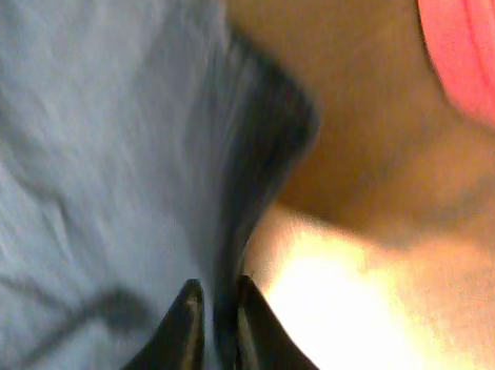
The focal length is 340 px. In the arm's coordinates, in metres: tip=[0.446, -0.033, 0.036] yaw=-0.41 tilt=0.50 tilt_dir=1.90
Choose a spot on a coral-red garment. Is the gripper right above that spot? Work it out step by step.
Coral-red garment: pixel (493, 55)
Spot straight below the gripper: (254, 260)
Gap right in the image ≈ 0.073 m
Gap up in the image ≈ 0.071 m
Image right, in the arm's axes = (cos(yaw), sin(yaw)) = (cos(-0.41), sin(-0.41)) = (0.917, -0.399)
Image up, in the arm's axes = (-sin(yaw), cos(yaw)) = (0.399, 0.917)
Move = gap right × image right + gap up × image up = 0.073 × (0.917, -0.399) + 0.071 × (0.399, 0.917) = (0.095, 0.036) m
Goal = tip + move = (0.446, -0.033) + (0.095, 0.036) = (0.541, 0.003) m
Length of the move = √(0.095² + 0.036²) = 0.102 m
Lined up (within 0.02 m)? 0.102 ≥ 0.02, so no
